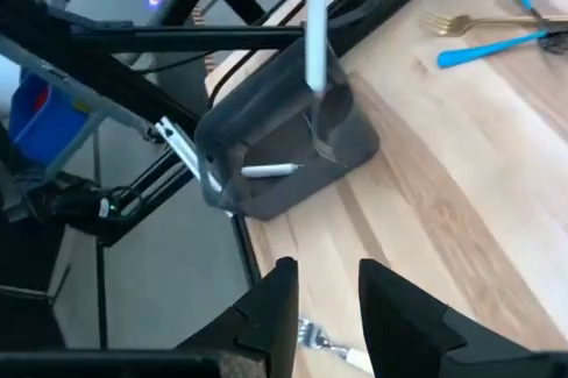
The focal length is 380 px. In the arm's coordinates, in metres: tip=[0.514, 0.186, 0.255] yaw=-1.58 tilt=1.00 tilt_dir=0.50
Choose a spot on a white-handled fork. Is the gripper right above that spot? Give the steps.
White-handled fork: pixel (326, 340)
Spot straight below the gripper: (506, 352)
Offset right in the image ≈ -0.154 m
Offset up in the image ≈ 0.022 m
Image right, in the arm's axes = (cos(yaw), sin(yaw)) = (cos(-1.58), sin(-1.58)) = (-0.009, -1.000)
Image up, in the arm's axes = (-sin(yaw), cos(yaw)) = (1.000, -0.009)
Move = offset right × image right + offset up × image up = -0.154 × (-0.009, -1.000) + 0.022 × (1.000, -0.009) = (0.023, 0.154) m
Target = tip + move = (0.514, 0.186) + (0.023, 0.154) = (0.537, 0.340) m
Length of the move = √(0.023² + 0.154²) = 0.156 m
Lined up (within 0.02 m)? 0.156 ≥ 0.02, so no
